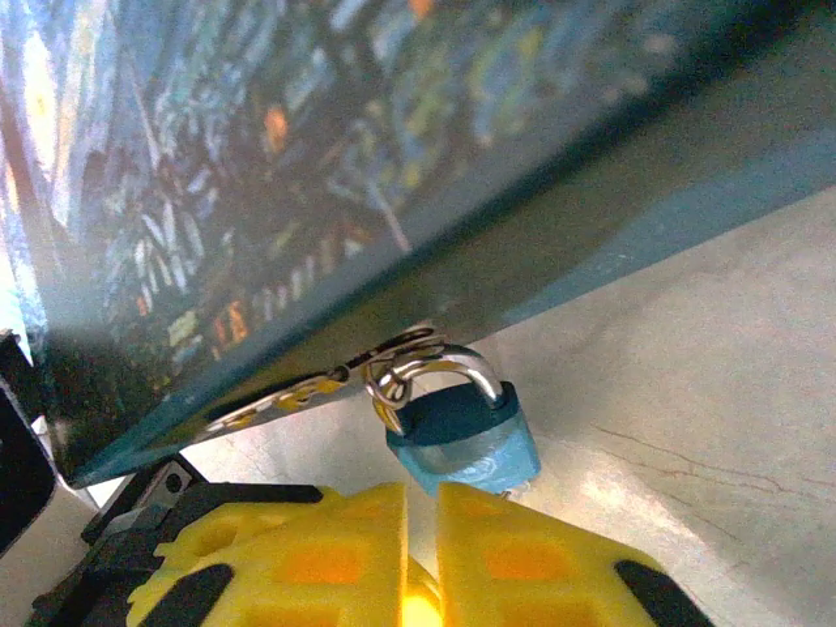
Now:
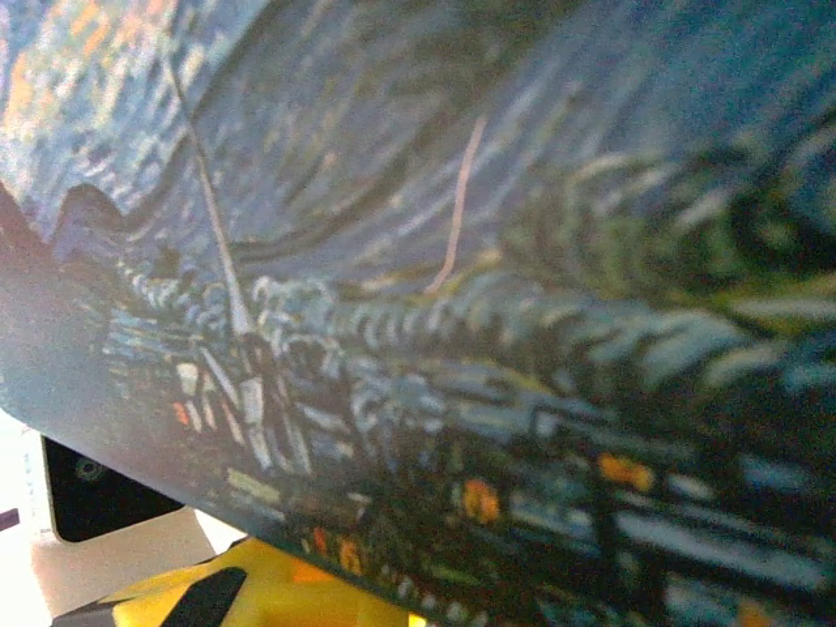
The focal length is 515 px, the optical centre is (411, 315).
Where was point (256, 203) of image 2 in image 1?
out of view
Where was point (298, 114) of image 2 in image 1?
out of view
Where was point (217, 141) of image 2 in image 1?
out of view
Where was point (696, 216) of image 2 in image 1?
out of view
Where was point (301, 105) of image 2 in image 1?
out of view
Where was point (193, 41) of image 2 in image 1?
out of view
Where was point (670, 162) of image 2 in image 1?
out of view
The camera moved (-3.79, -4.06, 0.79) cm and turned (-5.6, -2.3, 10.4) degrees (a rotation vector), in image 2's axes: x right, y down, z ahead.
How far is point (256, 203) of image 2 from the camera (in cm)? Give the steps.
Match in image 1: out of view, so can't triangulate
Estimated depth ≈ 5.4 cm
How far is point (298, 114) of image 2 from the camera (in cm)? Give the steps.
Match in image 1: out of view, so can't triangulate
Estimated depth ≈ 4.8 cm
